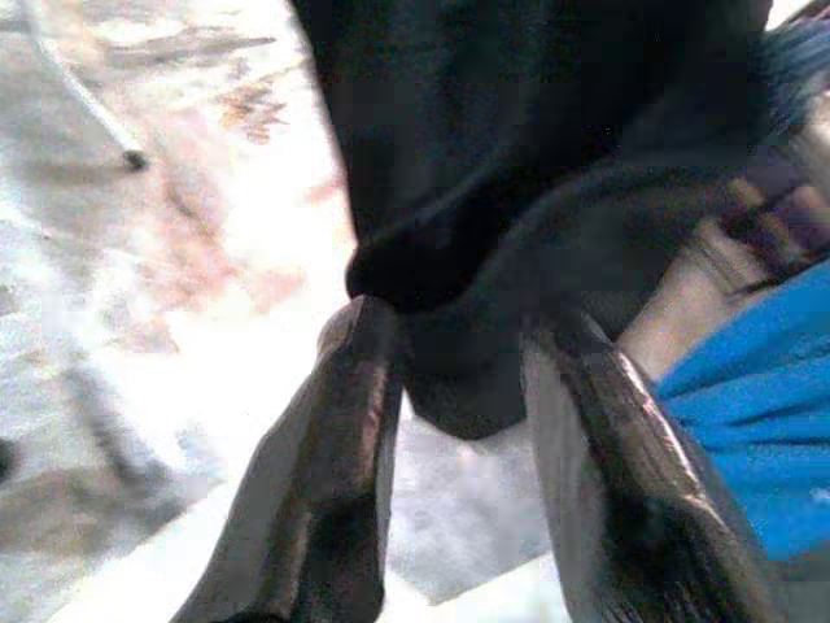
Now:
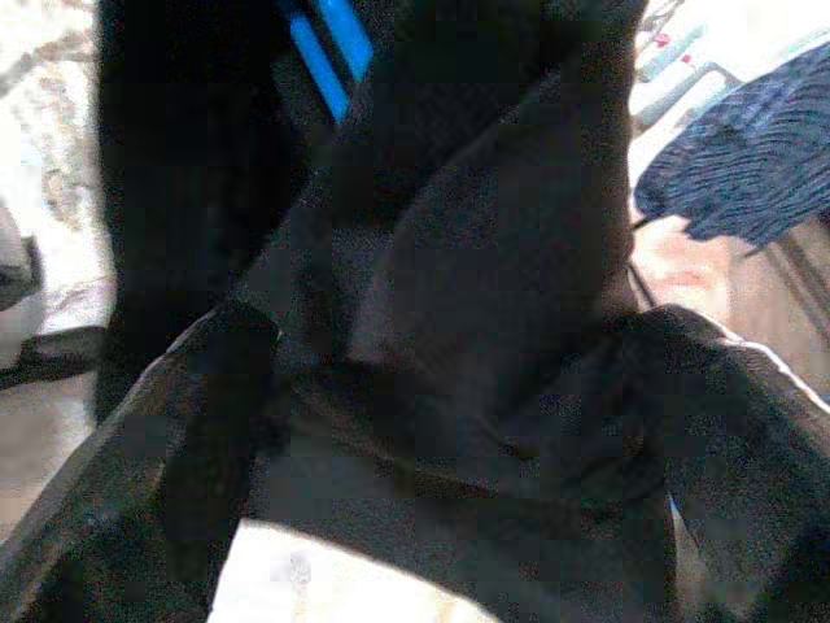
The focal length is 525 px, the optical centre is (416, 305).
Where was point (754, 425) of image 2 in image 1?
on the gripper
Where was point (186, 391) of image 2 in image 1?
on the gripper
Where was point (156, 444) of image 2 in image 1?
on the gripper
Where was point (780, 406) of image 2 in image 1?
on the gripper
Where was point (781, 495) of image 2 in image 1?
on the gripper
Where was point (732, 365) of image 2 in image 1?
on the gripper
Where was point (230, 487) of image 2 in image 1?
on the gripper
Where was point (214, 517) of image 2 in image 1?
on the gripper
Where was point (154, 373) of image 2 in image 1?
on the gripper
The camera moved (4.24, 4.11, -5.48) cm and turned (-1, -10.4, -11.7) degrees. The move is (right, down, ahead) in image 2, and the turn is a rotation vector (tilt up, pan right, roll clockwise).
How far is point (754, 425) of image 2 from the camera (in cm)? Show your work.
Match in image 1: it moves with the camera, so can't triangulate
Estimated depth ~ 6.4 cm
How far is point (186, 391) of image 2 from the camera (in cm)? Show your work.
Match in image 1: it moves with the camera, so can't triangulate
Estimated depth ~ 6.4 cm
